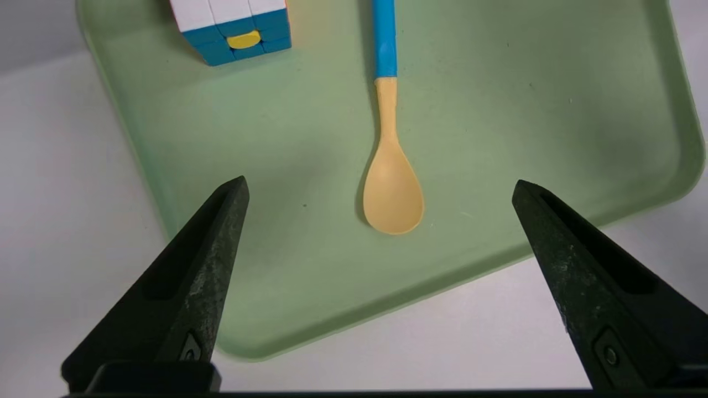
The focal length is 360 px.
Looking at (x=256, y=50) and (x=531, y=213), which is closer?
(x=531, y=213)

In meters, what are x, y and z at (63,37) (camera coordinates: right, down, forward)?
(-0.182, -0.103, 0.222)

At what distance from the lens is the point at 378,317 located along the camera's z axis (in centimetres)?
24.1

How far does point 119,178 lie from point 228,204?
0.174 metres

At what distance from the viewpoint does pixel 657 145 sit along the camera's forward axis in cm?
26.7

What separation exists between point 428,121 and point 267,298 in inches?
6.46

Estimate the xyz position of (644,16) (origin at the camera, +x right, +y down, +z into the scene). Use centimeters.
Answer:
(21.6, -13.8, 26.2)

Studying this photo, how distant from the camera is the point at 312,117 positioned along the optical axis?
9.42 inches

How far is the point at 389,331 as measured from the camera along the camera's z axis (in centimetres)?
25.0

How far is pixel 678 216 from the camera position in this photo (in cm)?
27.1

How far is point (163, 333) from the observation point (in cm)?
6.5

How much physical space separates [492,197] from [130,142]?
0.244m

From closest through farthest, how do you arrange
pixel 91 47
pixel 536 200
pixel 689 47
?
pixel 536 200, pixel 91 47, pixel 689 47

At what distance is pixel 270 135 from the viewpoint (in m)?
0.236

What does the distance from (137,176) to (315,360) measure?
17.1 cm

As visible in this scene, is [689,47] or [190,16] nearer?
[190,16]

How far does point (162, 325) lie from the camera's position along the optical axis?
2.63 inches
